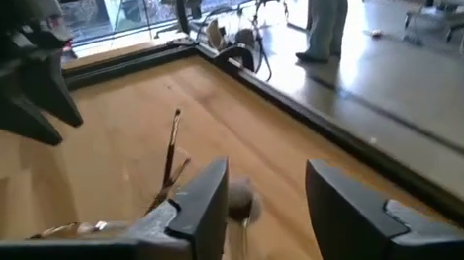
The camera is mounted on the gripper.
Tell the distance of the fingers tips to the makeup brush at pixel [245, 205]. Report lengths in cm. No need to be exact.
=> The fingertips are 9 centimeters from the makeup brush at pixel [245, 205].
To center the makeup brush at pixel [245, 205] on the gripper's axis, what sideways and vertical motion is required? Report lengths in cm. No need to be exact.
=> The sideways and vertical offset from the gripper's axis to the makeup brush at pixel [245, 205] is 1 centimeter left and 6 centimeters down.
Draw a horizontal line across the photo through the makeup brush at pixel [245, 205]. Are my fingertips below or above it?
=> The fingertips appear above the makeup brush at pixel [245, 205] in the photo.
